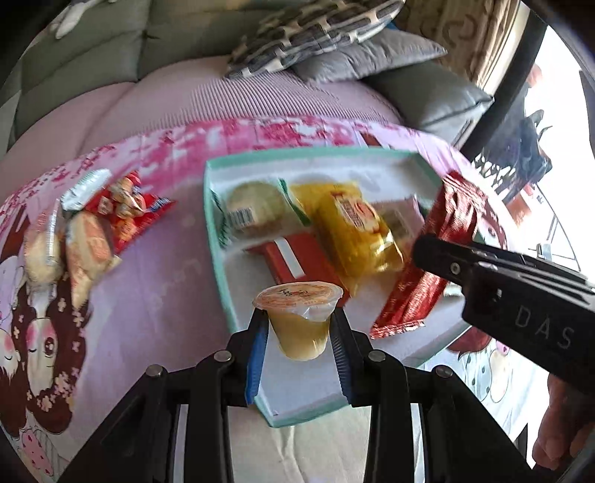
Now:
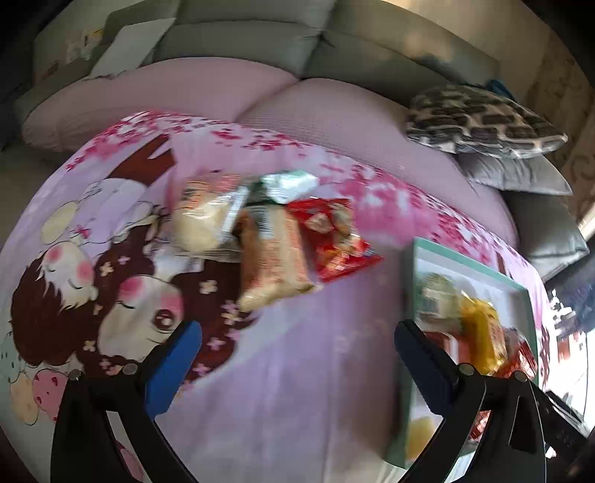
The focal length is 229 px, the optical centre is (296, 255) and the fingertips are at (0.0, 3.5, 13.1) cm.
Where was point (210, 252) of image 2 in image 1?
[53, 276]
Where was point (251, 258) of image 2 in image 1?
[68, 264]
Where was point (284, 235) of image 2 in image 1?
[82, 233]
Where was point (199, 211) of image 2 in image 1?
[33, 251]
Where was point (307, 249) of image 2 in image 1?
[107, 232]
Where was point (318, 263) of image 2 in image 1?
[115, 239]
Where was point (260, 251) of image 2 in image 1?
[69, 256]
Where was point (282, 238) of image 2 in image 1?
[80, 236]
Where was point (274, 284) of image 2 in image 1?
[84, 276]
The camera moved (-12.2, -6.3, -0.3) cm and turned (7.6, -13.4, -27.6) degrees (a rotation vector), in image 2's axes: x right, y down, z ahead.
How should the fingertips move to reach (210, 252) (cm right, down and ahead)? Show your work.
Match in image 1: (53, 276)
Lens distortion: too large to triangulate
Depth ≈ 18.7 cm
Right of the camera ≈ -7.4 cm
Down from the camera ≈ -0.3 cm
Offset = (right, down, depth) - fingertips = (-7.4, -0.3, 18.7) - (0.0, 3.5, 13.1) = (-7.4, -3.8, 5.6) cm
If I closed now, would that point be between the fingertips? no
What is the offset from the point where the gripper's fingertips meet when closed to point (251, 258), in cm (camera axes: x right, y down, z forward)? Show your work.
Match in image 1: (68, 264)
Lens distortion: too large to triangulate
Depth ≈ 17.7 cm
Right of the camera = (x - centre x) × depth / focal length = (251 - 296) × 17.7 / 229 = -3.5 cm
Down from the camera = (y - centre y) × depth / focal length = (258 - 255) × 17.7 / 229 = 0.2 cm
Offset = (right, down, depth) - fingertips = (-3.5, 0.2, 17.7) - (0.0, 3.5, 13.1) = (-3.5, -3.3, 4.6) cm
If I closed now, would that point be between the fingertips? no
